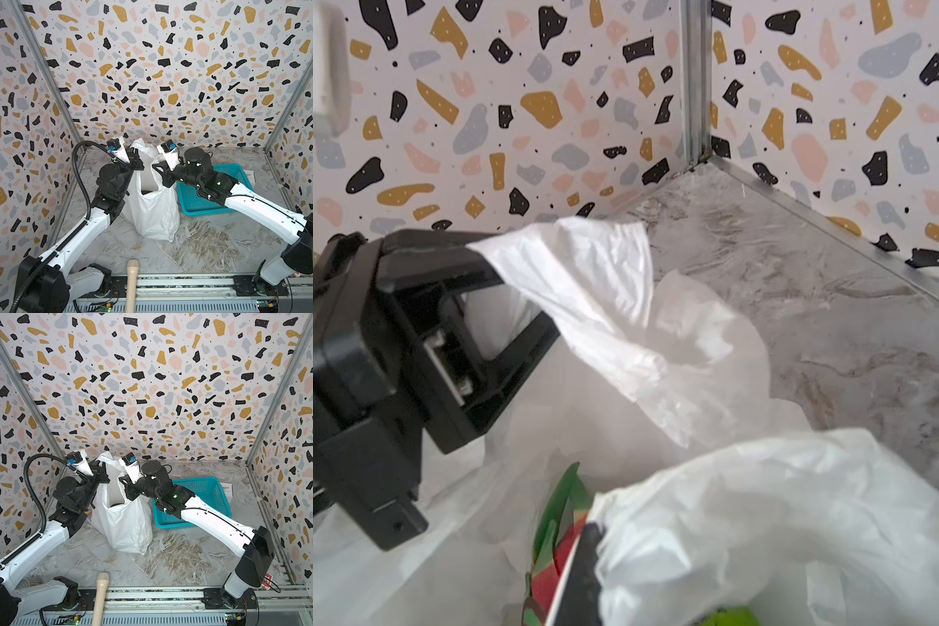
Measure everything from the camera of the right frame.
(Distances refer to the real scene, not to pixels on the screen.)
### How far from the point at [404, 27] is the point at [381, 455]?
Looks like 48.4 cm.

### how far away is the point at [656, 572] from the camera in this shot
I'd say 8.1 cm.

### Checking: how far is the point at [481, 126] from my camera right now?
About 54.5 cm from the camera.

